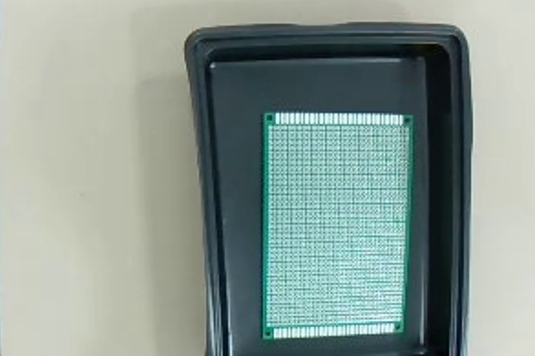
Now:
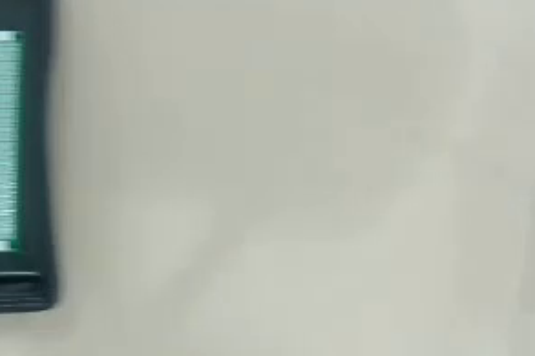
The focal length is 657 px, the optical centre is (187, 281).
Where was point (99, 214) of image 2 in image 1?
[472, 292]
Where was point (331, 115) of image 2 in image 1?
out of view
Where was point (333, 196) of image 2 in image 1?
out of view
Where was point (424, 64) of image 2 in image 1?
out of view
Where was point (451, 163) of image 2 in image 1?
out of view
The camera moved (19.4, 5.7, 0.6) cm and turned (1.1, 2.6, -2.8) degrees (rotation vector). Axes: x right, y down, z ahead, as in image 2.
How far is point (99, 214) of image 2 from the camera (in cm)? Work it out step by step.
In image 1: (472, 292)
Lens distortion: too large to triangulate
Depth ≈ 35.4 cm
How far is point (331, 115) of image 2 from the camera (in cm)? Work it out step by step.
In image 1: out of view, so can't triangulate
Depth ≈ 35.0 cm
